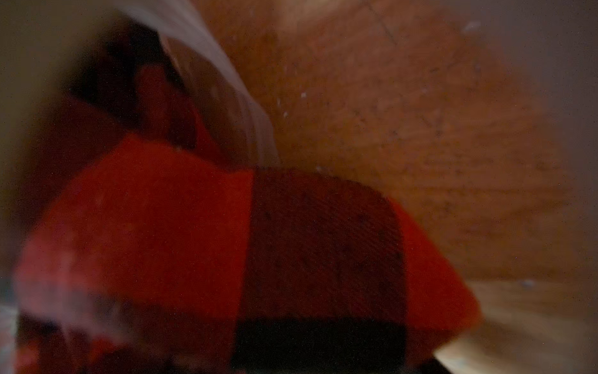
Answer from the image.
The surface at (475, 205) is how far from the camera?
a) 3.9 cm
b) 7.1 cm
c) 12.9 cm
b
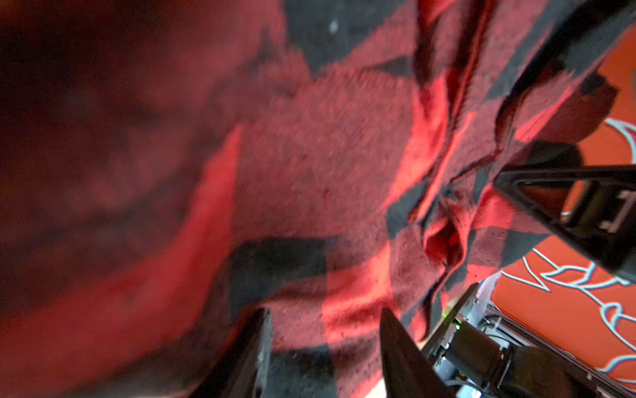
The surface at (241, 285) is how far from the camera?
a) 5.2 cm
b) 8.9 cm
b
